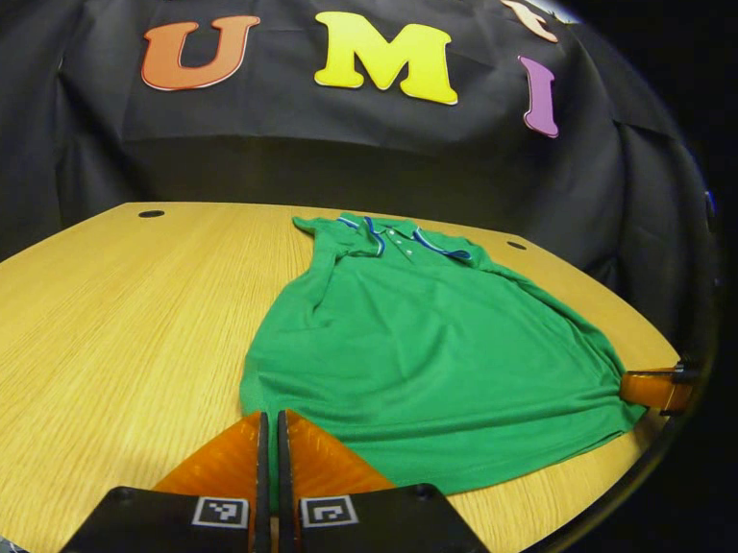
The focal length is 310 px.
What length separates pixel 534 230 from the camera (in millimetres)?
805

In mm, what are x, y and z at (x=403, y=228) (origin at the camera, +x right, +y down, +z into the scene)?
(64, -97, 545)

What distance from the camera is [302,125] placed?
22.64 inches

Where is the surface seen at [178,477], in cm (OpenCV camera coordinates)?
(-5.7, 7.7, 6.6)

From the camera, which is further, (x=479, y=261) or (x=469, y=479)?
(x=479, y=261)

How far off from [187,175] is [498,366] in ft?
2.26

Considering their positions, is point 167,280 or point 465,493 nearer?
point 465,493

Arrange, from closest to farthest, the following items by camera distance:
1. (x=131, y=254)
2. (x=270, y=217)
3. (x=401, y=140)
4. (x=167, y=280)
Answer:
(x=167, y=280), (x=131, y=254), (x=270, y=217), (x=401, y=140)

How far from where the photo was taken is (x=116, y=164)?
494 millimetres

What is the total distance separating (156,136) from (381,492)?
76.0 cm

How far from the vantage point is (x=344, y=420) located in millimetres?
158

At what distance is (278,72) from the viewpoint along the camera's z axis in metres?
0.51

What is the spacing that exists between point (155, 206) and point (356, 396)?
0.60 meters

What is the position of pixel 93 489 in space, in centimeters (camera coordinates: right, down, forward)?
(-11.8, 11.7, 6.4)

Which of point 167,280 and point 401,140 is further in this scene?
point 401,140

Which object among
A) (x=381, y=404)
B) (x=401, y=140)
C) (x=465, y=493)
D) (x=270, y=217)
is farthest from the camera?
(x=401, y=140)

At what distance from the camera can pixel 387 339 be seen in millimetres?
239

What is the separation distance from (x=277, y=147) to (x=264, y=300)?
0.48m

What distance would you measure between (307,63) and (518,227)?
70.1cm

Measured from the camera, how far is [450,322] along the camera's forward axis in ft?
0.92

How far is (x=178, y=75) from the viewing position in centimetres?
45.2

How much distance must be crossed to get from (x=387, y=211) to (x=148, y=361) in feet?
2.07

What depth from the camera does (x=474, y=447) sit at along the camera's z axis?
0.506ft
